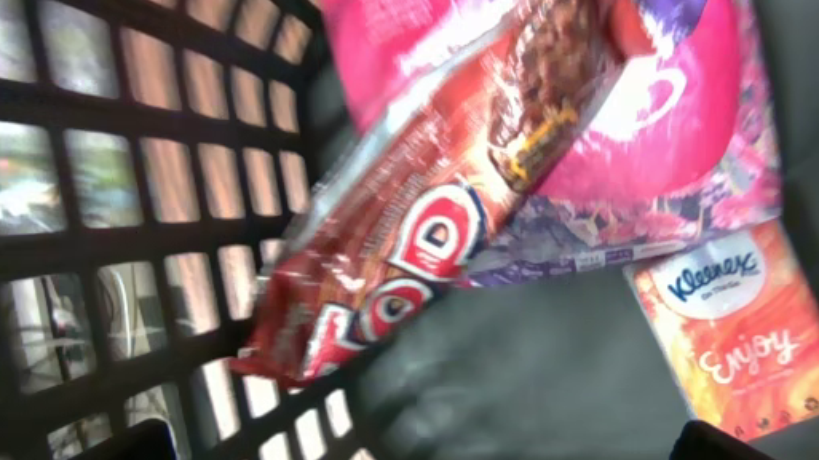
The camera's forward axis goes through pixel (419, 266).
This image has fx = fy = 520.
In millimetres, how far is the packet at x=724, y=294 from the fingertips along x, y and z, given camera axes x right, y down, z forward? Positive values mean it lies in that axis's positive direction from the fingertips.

(106, -24, 82)

